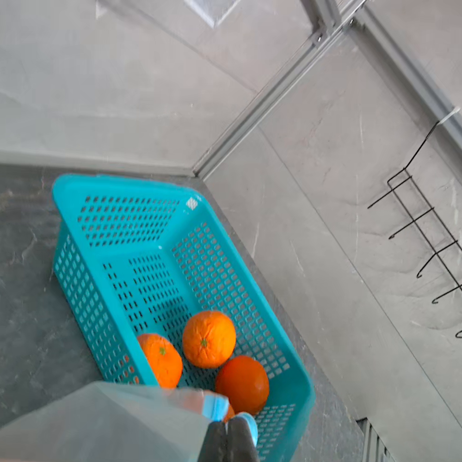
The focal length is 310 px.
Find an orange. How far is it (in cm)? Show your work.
Location: (211, 336)
Edges: (182, 339), (236, 339)
Size in the image = 236 - 182 = 54 px
Physical size ~ 7.2 cm
Depth = focal length * physical size / size in the image = 310 * 7.2 / 54 = 41.3 cm
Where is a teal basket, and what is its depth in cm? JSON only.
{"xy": [149, 264], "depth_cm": 49.1}
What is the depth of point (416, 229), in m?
0.648
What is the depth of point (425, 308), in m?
0.668
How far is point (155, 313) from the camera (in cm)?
44.5
